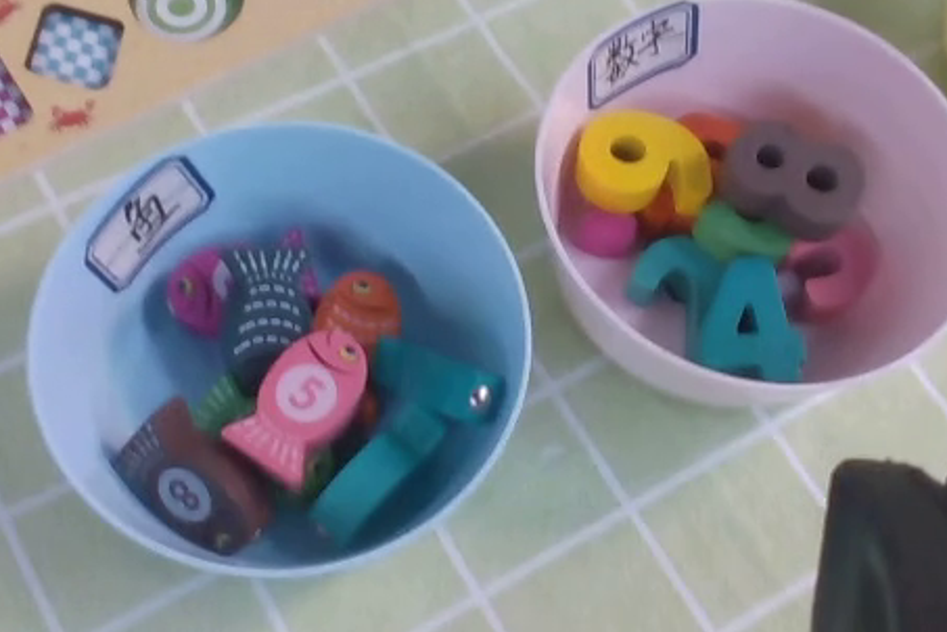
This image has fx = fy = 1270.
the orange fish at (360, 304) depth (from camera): 34 cm.
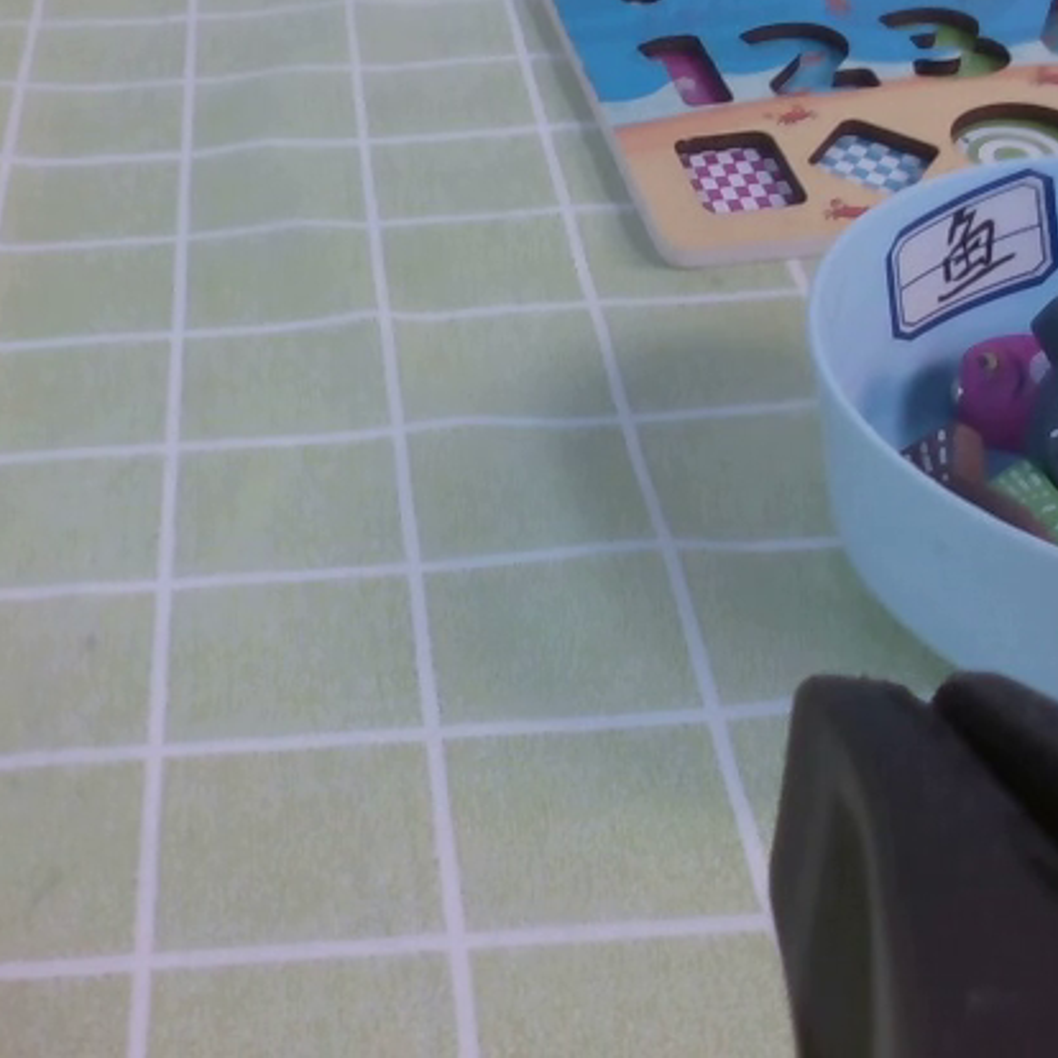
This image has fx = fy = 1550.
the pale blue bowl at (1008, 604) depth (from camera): 24 cm.
